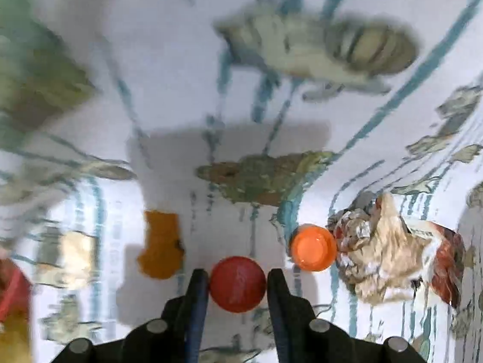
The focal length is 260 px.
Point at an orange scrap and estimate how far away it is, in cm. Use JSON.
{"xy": [160, 244], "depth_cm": 16.6}
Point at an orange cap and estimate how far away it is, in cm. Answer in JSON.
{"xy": [314, 247], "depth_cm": 15.9}
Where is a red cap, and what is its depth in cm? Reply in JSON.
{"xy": [238, 284], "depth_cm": 11.9}
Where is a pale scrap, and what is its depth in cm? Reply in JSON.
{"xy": [76, 257], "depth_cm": 15.4}
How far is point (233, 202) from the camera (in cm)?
17.0
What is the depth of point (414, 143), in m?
0.10
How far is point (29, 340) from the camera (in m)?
0.13
